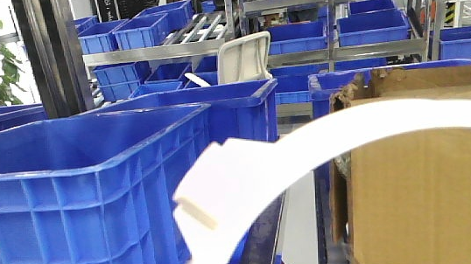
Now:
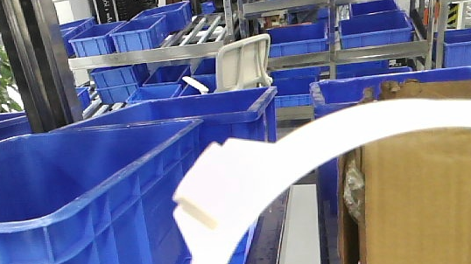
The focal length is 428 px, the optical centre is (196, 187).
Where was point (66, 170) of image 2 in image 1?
[86, 151]
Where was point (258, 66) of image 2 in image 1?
[259, 62]
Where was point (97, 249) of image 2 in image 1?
[132, 198]
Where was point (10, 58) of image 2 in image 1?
[28, 52]
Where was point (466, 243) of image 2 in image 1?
[433, 192]
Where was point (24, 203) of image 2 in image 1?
hidden
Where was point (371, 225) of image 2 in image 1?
[357, 180]
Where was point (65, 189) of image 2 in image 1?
hidden
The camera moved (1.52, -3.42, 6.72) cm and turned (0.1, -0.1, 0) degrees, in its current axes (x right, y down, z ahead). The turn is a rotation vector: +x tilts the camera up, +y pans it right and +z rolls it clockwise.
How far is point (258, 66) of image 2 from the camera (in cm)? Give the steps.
Same point in image 1: (259, 62)
Lens distortion: small
Without the rotation = (259, 62) rotated by (-0.1, 0.1, 0) degrees = (260, 63)
Shift in y = 63 − 66 = -3 px, too small to triangulate
Depth by eye ≈ 241.3 cm
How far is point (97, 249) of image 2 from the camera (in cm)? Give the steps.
Same point in image 1: (132, 198)
Lens distortion: small
Without the rotation = (132, 198) rotated by (-0.1, 0.1, 0) degrees = (133, 199)
Shift in y = 199 − 249 = -50 px
Pixels from centre = 199 − 187 = 12 px
Depth = (focal length × move down − pixels from centre × move ahead) ÷ shift = (428 × (-3.42) − 12 × 6.72) ÷ (-50) = (-1463.76 − 80.64) ÷ (-50) = -1544.4 ÷ (-50) = 30.9 cm
